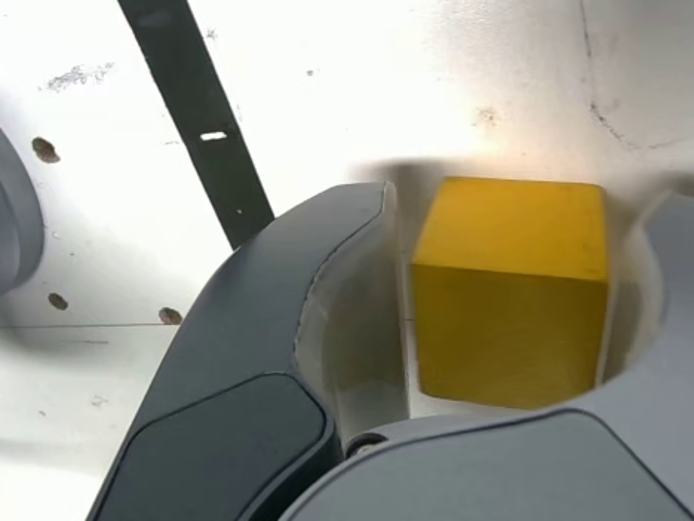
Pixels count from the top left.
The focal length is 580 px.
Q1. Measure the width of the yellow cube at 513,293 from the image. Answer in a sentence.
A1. My estimate is 3.9 cm.

